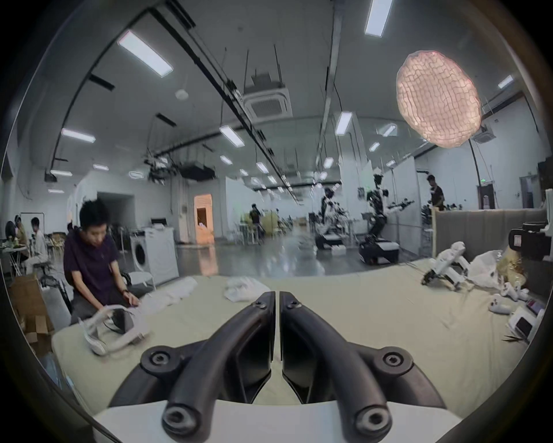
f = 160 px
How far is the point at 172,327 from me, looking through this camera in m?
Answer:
Estimated at 0.47 meters.
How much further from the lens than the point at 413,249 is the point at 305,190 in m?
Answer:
It's 5.12 meters farther away.
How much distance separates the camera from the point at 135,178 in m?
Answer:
Roughly 4.96 meters.
